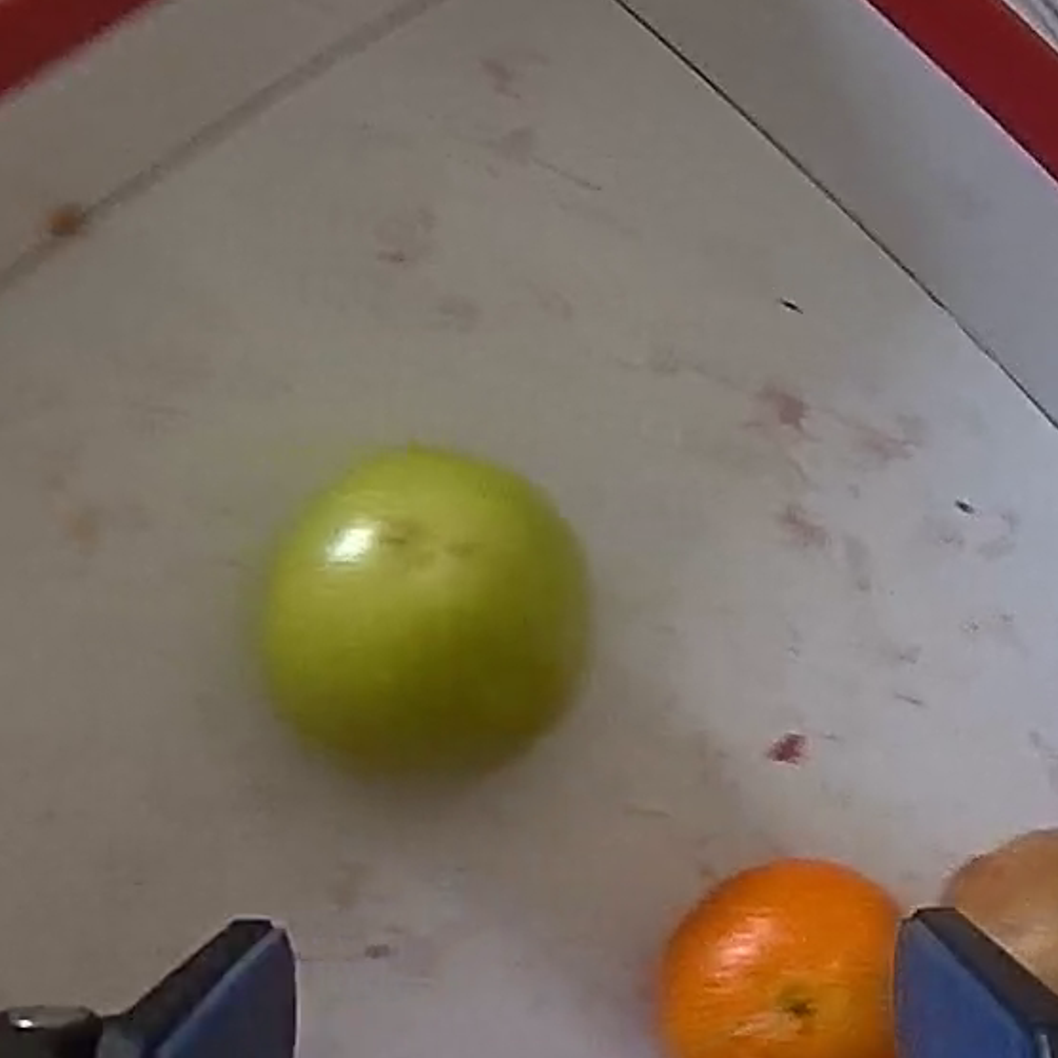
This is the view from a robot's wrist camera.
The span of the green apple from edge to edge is 0.044 m.
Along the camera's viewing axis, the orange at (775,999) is 0.194 m out.
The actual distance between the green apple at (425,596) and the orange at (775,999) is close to 0.075 m.
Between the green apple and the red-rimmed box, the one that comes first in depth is the green apple.
